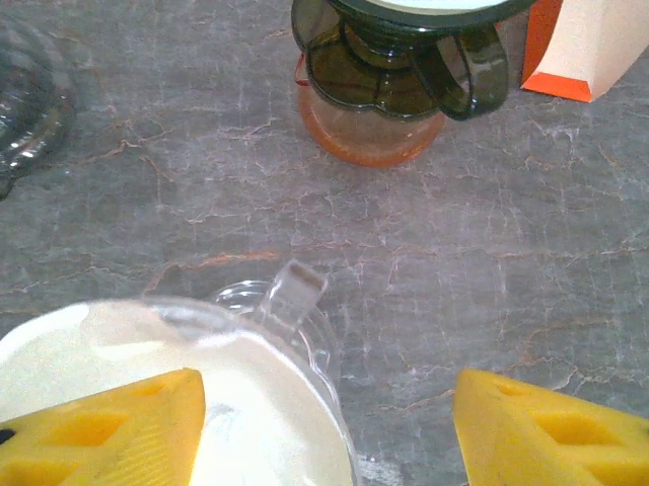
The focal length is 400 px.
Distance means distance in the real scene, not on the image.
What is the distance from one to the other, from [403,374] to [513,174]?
161 mm

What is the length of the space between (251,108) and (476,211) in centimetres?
17.6

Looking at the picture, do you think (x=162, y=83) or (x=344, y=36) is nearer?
(x=344, y=36)

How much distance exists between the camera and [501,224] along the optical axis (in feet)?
0.92

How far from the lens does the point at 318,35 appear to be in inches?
7.54

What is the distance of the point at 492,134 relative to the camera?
11.24 inches

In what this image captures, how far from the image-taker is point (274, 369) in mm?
92

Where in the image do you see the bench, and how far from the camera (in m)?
[183,193], 0.279 m

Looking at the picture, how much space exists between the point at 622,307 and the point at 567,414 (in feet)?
0.86

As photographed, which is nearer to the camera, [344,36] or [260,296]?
[344,36]

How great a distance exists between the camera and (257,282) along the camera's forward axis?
0.898 ft

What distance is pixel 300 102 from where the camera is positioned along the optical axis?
0.28 metres

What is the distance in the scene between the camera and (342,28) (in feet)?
0.63

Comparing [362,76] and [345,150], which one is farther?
[345,150]

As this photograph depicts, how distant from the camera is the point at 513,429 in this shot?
0.07 meters

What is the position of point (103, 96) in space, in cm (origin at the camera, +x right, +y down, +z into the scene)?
(-16.3, -10.4, 28.5)

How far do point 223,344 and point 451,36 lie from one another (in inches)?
4.88

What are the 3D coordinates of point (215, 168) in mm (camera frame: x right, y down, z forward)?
(-80, -51, 281)
